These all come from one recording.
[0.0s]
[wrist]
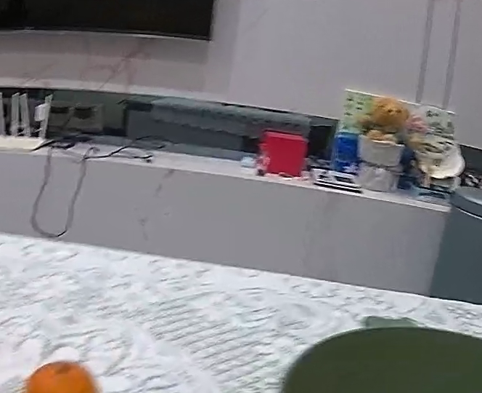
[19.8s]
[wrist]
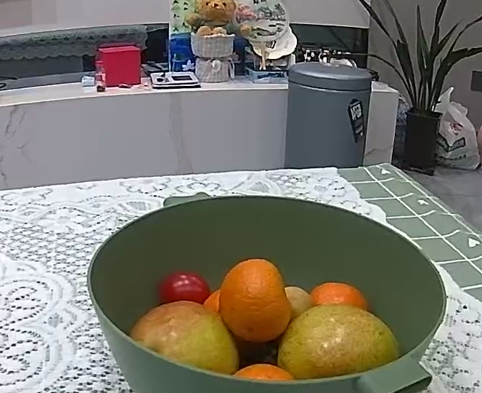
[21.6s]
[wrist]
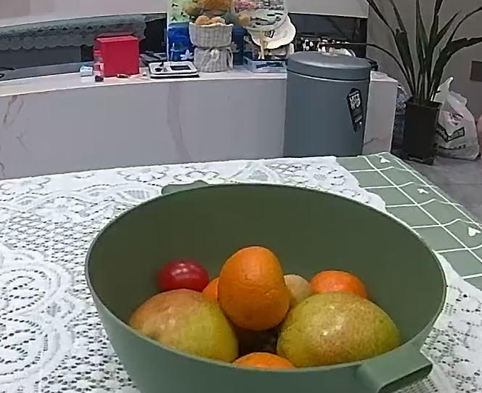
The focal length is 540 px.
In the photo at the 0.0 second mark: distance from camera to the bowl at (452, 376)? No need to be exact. The depth at the bowl at (452, 376) is 0.3 metres.
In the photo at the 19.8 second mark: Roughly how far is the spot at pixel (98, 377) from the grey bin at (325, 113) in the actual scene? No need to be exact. The actual distance between the spot at pixel (98, 377) and the grey bin at (325, 113) is close to 1.3 metres.
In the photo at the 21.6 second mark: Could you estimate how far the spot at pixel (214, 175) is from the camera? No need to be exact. The spot at pixel (214, 175) lies at roughly 0.6 metres from the camera.
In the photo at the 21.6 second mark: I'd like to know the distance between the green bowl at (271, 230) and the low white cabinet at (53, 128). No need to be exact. The green bowl at (271, 230) and the low white cabinet at (53, 128) sit about 1.4 metres from each other.
